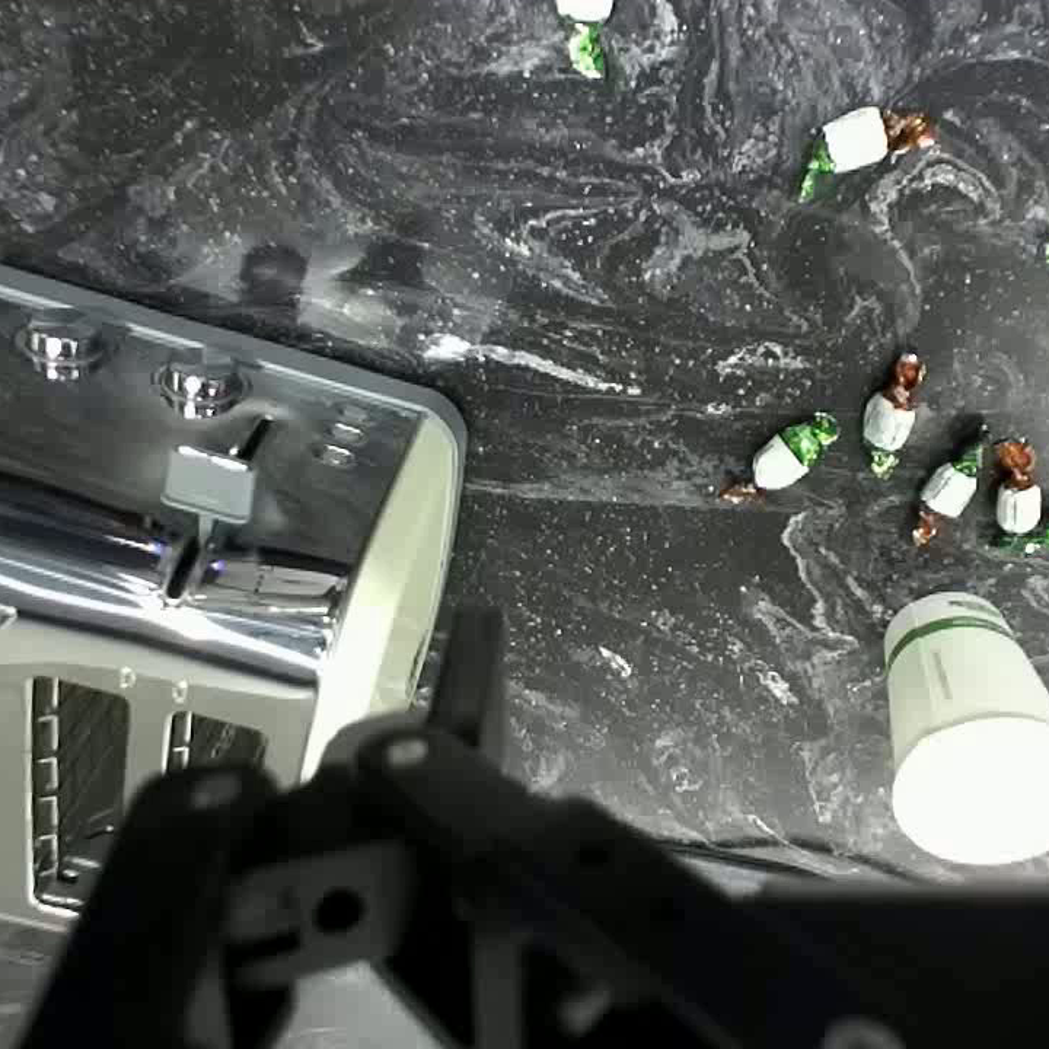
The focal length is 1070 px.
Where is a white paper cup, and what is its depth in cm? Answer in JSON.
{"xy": [957, 700], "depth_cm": 46.5}
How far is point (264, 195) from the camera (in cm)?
45.7
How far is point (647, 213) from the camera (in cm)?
44.9
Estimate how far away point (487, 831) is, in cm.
9.7
